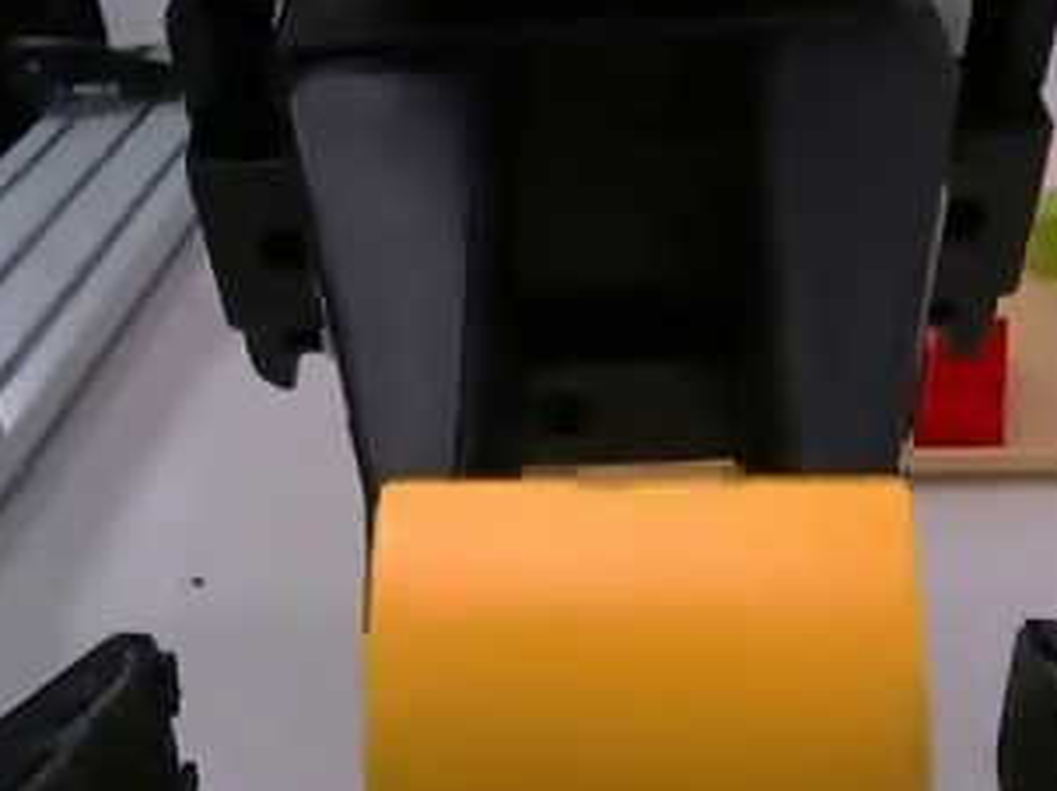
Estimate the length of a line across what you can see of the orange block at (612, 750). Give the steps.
True size ≈ 3.2 cm
Edges: (362, 750), (929, 750)
Size in pixels = 929 − 362 = 567 px
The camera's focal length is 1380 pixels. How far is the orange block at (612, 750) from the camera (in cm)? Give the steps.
Depth = focal length × true size ÷ size in pixels = 1380 × 3.2 ÷ 567 = 7.8 cm
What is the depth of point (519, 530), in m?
0.081
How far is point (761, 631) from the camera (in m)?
0.077
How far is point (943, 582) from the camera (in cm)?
44.6
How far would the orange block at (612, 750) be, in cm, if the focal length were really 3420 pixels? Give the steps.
Depth = focal length × true size ÷ size in pixels = 3420 × 3.2 ÷ 567 = 19.3 cm
